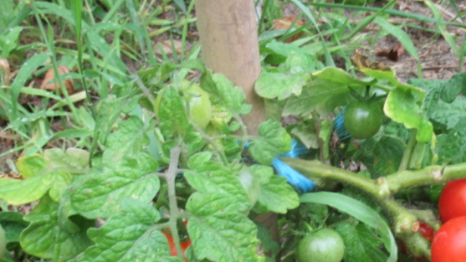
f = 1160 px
Would you mind estimating how wide the blue plant tie seen at [294, 172] is in centimeters? Just the number.
=> 1.8
How far is the blue plant tie seen at [294, 172] from me, looking through this camera in centimeters? Just the number.
=> 55.2
